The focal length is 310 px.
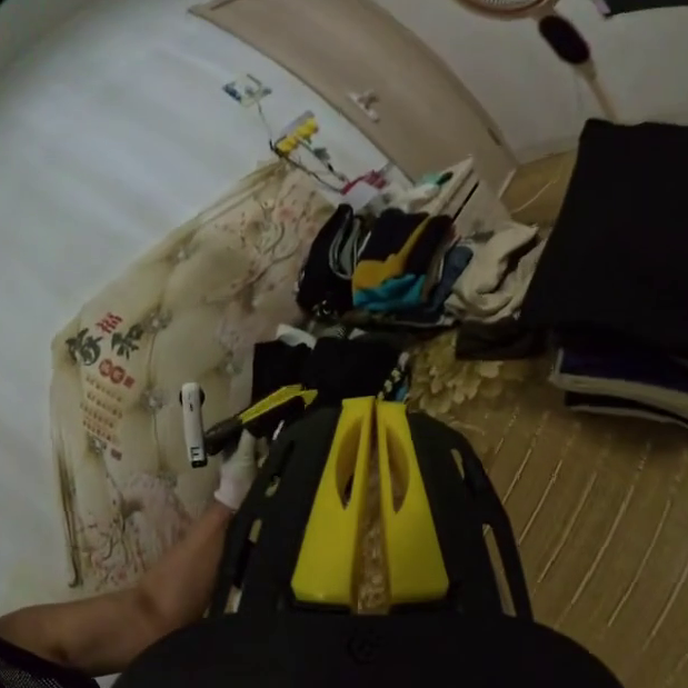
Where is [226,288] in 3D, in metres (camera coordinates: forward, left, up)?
(1.041, 0.399, 0.199)

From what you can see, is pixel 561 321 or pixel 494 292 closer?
pixel 561 321

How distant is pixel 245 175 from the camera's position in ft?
3.70

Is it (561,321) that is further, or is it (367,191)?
(367,191)

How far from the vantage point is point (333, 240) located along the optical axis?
803mm

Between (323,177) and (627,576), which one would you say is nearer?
(627,576)

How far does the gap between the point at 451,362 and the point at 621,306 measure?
1.319 feet

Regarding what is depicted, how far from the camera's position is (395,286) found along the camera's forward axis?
1.894 ft

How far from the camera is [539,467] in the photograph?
33.6 cm

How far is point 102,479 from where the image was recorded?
0.85 metres

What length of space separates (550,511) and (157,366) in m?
1.11

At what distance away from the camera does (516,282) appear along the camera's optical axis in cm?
48.1

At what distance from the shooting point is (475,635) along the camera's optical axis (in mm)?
35

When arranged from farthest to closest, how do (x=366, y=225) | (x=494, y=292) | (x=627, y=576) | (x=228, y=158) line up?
1. (x=228, y=158)
2. (x=366, y=225)
3. (x=494, y=292)
4. (x=627, y=576)

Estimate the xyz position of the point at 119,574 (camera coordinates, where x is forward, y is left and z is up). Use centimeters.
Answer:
(82.8, 93.3, -83.4)

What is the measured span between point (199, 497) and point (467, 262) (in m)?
1.13

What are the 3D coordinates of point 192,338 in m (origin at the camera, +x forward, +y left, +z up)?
(0.998, 0.506, 0.035)

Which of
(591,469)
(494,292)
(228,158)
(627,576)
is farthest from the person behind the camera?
(228,158)

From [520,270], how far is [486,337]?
5.13 inches

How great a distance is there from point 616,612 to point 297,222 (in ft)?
4.26

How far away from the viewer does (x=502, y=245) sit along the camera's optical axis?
0.50 meters

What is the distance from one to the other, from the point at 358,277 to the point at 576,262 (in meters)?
0.46

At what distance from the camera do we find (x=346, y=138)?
1.30 m
